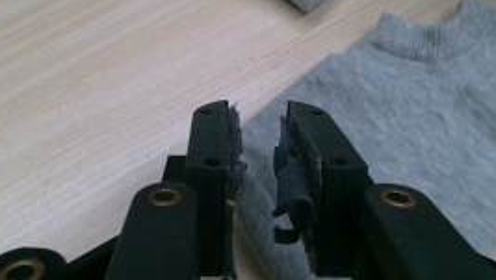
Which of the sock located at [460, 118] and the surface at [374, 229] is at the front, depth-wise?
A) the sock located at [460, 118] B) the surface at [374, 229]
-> B) the surface at [374, 229]
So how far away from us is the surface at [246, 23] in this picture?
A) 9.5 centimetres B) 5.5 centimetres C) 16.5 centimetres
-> C) 16.5 centimetres
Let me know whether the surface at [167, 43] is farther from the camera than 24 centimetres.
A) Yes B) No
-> B) No
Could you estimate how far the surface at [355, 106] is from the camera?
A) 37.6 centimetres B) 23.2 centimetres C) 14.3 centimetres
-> C) 14.3 centimetres
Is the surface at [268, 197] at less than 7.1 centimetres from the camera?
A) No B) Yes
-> A) No
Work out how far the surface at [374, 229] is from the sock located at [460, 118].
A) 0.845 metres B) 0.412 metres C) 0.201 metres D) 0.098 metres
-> D) 0.098 metres
